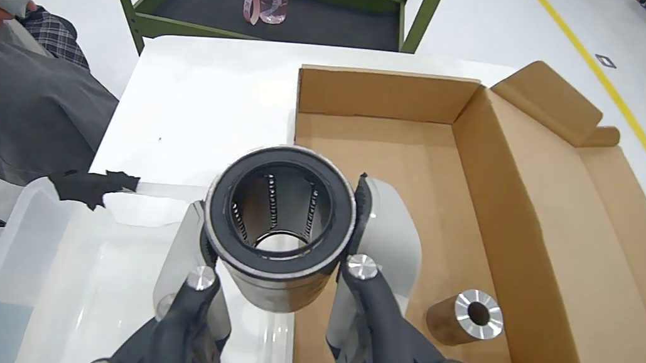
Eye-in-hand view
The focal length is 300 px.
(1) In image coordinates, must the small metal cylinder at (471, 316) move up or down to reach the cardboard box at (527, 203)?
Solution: up
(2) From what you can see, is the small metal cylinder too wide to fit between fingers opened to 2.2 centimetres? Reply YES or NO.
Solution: YES
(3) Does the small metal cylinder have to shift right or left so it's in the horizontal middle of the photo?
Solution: left
